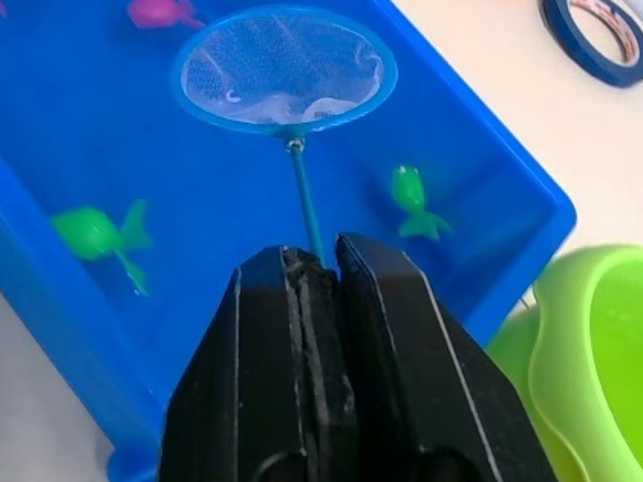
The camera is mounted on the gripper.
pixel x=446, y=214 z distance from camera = 0.290 m.
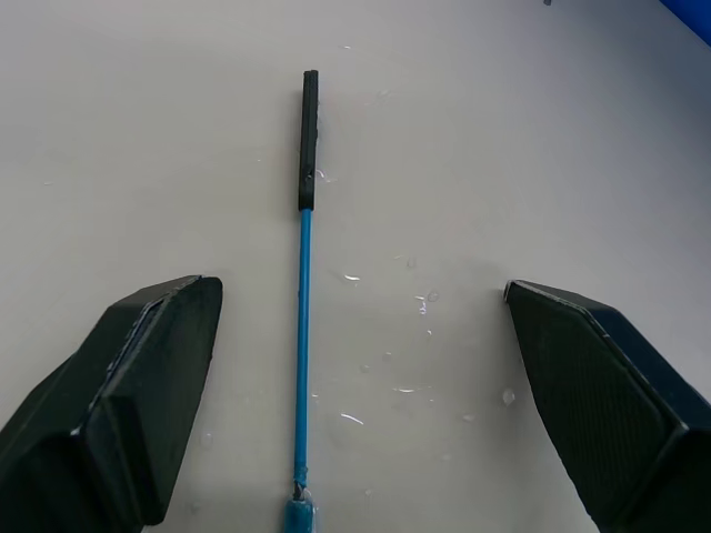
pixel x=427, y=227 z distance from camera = 0.110 m.
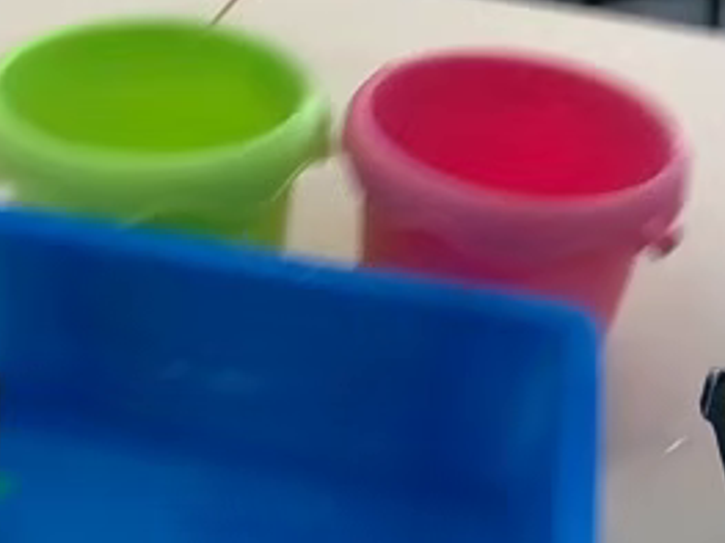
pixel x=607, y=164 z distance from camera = 0.393 m.
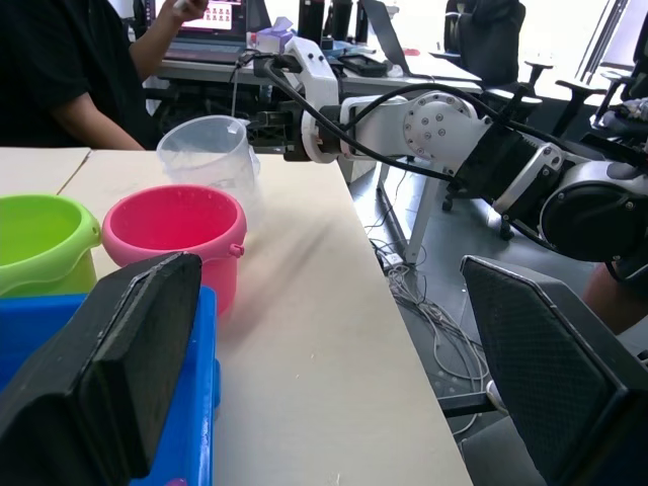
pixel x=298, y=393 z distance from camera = 0.306 m.
